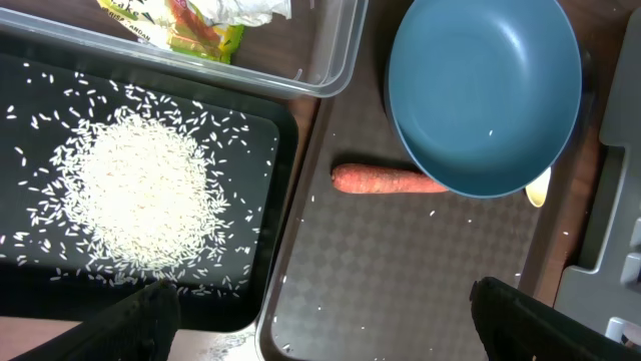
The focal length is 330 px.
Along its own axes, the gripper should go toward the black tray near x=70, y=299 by 19.8 centimeters left and 12.3 centimeters down.
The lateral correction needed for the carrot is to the right.
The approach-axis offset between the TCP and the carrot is 18.8 centimeters.
